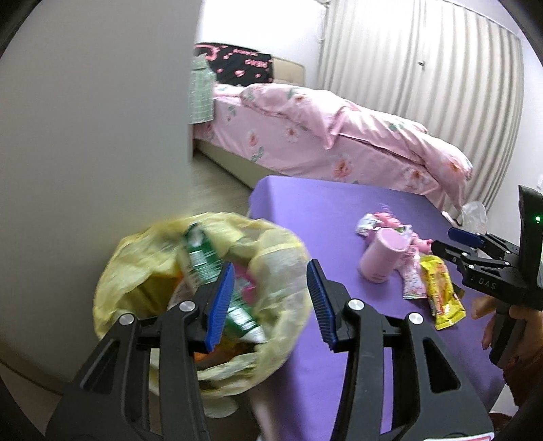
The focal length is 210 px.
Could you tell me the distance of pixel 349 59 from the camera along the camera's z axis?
2034 mm

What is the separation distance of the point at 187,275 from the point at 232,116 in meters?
1.31

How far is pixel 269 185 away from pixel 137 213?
0.29 meters

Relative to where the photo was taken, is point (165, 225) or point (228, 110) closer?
point (165, 225)

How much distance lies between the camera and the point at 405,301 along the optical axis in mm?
239

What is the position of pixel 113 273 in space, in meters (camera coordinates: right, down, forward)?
(-0.166, 0.061, 0.171)

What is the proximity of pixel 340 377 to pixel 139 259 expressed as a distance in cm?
25.4

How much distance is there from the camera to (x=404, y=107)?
5.908 ft

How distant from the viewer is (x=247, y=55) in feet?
5.49

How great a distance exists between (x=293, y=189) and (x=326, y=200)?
0.253 feet

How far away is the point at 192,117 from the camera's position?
4.634 ft

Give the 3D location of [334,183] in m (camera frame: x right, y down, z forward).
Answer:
(0.165, -0.085, 0.506)

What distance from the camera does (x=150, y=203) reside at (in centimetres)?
23.1

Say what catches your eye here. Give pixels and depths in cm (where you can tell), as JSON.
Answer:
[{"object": "green milk carton", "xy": [200, 257], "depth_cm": 22.9}, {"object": "pink quilt", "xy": [339, 135], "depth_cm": 77.3}, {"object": "white wall panel", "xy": [101, 118]}, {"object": "yellow trash bag", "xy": [142, 257], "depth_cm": 20.6}]

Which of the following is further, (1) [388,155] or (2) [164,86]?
(1) [388,155]

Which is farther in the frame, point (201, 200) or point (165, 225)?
point (201, 200)

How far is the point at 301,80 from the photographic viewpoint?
7.512 feet

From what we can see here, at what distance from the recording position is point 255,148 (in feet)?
3.94
